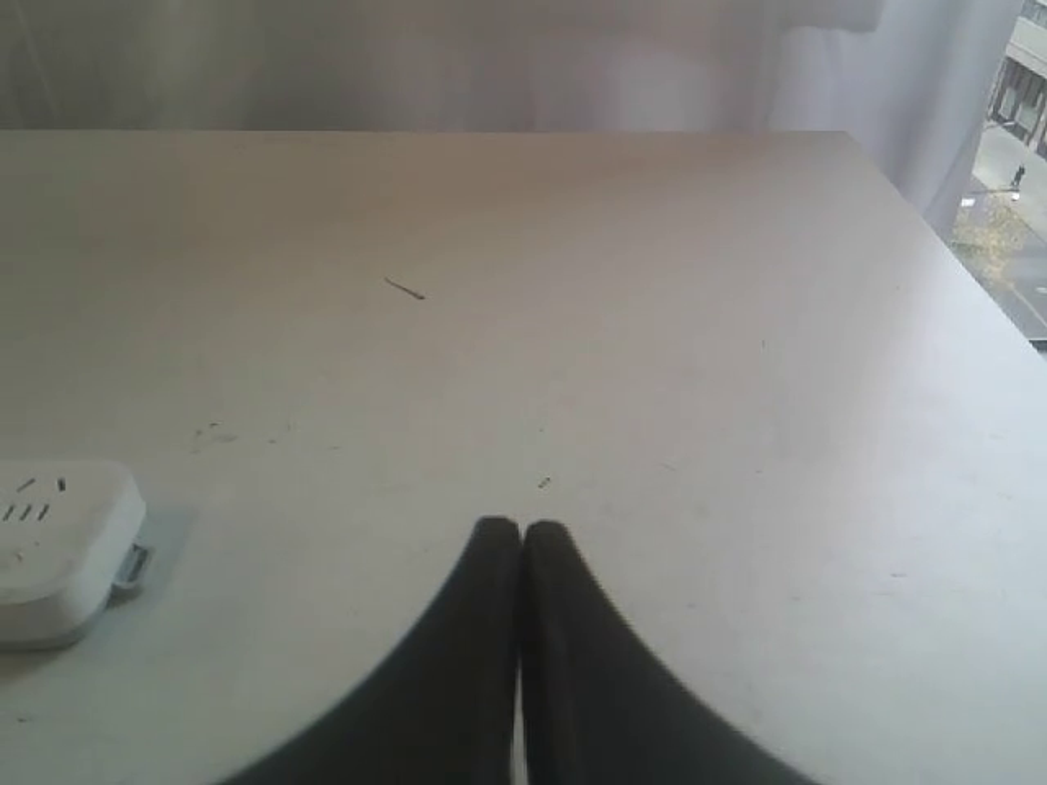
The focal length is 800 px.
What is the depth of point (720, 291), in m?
0.47
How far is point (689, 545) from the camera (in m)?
0.31
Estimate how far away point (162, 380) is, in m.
0.42
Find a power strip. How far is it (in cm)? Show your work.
Position in the image: (71, 514)
Edges: (74, 462), (74, 641)
Size in pixels = 641 - 462 = 179 px
Actual size ≈ 6.8 cm
Distance = focal length · actual size / size in pixels = 800 · 6.8 / 179 = 30.4 cm
